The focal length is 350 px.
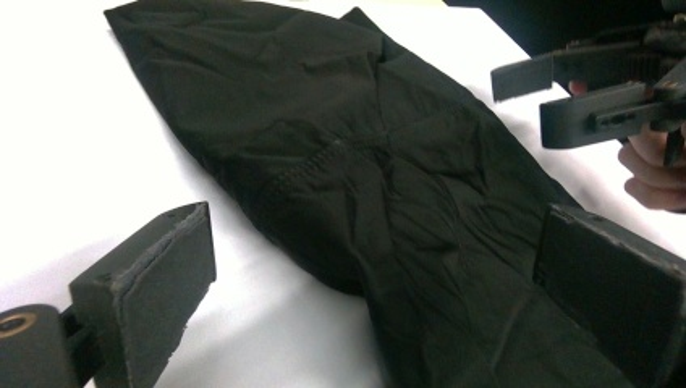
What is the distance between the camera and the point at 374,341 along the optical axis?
0.363ft

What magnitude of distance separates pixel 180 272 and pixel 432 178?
0.405ft

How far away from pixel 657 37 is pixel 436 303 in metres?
0.187

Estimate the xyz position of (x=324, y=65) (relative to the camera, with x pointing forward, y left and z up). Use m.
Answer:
(0.177, 0.009, 0.065)

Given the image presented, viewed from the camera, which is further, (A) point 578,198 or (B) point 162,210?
(A) point 578,198

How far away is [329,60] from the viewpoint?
0.179 metres

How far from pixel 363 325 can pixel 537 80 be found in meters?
0.221

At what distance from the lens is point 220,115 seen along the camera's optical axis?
143 millimetres

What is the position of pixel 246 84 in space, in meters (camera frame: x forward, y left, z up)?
(0.159, 0.043, 0.049)

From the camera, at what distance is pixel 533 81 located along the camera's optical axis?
0.803 ft

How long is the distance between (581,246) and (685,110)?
4.82 inches

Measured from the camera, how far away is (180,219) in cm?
7.4

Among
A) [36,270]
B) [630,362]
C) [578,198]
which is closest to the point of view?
[630,362]

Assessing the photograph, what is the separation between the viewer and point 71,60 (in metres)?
0.140

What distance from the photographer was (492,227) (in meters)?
0.182

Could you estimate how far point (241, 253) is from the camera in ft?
0.389

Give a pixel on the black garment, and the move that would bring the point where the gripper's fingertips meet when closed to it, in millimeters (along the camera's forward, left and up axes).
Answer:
(379,177), offset (32, -5, 13)

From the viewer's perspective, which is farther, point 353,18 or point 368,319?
point 353,18
